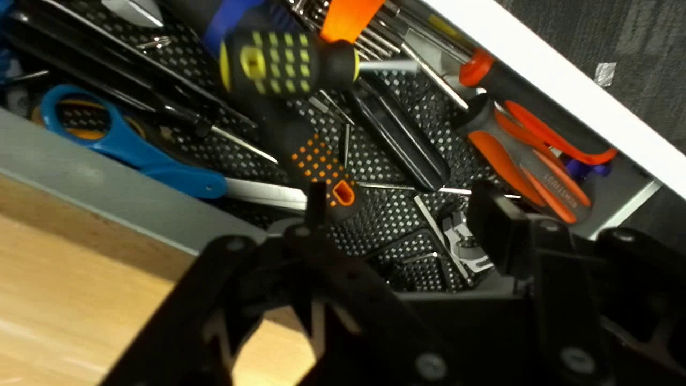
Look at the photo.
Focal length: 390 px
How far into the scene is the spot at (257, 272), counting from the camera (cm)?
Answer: 10.5 cm
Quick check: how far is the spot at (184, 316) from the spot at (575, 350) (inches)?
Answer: 3.0 in
